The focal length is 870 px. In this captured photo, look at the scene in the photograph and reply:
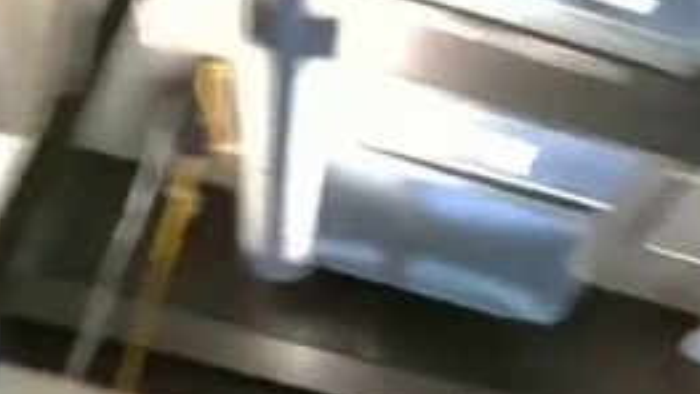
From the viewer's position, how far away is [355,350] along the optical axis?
4021mm

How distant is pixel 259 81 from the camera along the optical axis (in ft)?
7.947

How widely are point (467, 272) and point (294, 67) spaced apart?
1931 millimetres

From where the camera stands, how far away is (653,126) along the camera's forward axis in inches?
112.89

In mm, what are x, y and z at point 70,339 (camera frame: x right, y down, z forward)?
(-1230, 642, 3934)

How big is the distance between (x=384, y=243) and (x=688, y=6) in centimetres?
186.7

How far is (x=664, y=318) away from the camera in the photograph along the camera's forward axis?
14.101 feet

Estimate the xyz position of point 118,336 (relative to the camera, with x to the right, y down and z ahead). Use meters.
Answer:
(-1.023, 0.632, 3.938)

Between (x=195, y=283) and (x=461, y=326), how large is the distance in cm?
127.8

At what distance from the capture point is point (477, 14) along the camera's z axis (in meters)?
2.653

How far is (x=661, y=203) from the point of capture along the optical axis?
3.612m

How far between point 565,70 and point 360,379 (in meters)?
1.845

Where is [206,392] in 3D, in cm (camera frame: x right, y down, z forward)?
(-63.5, 88.2, 389.0)

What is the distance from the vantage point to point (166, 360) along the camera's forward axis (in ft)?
12.933

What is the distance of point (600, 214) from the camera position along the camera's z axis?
3.437m

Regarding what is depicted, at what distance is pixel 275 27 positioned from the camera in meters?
2.225
